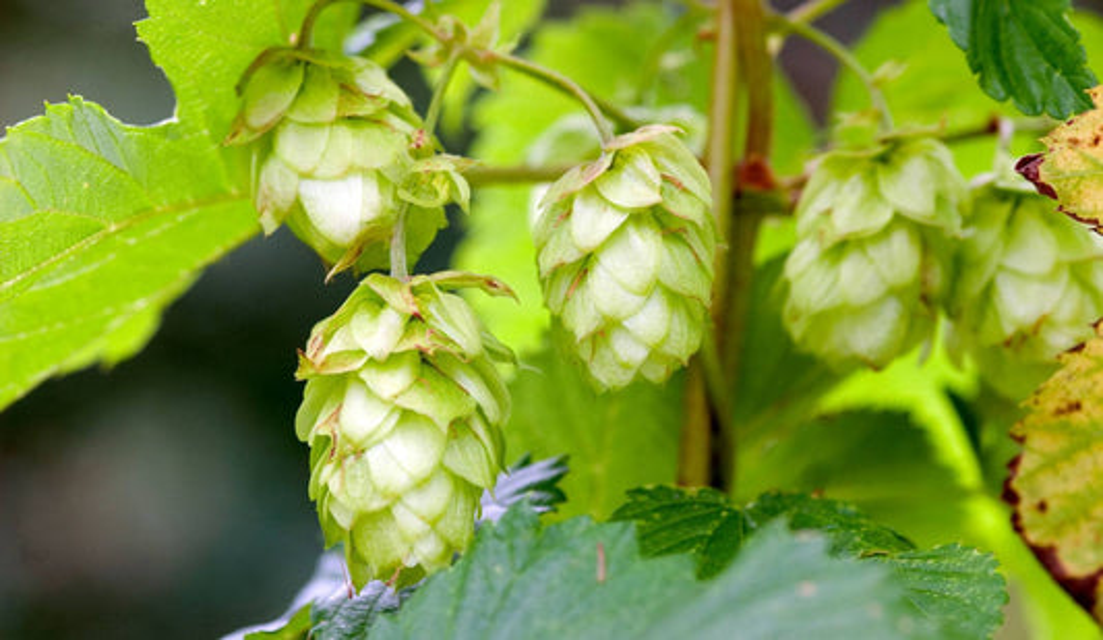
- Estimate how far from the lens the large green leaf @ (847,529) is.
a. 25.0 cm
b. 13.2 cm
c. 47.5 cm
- a
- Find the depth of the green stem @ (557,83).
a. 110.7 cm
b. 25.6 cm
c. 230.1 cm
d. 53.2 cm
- b
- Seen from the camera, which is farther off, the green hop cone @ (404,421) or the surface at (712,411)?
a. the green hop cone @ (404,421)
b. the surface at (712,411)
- b
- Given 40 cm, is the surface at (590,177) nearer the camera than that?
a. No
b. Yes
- b
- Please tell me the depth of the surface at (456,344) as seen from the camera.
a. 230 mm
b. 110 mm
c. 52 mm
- a
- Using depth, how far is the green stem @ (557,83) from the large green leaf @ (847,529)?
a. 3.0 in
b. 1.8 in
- a
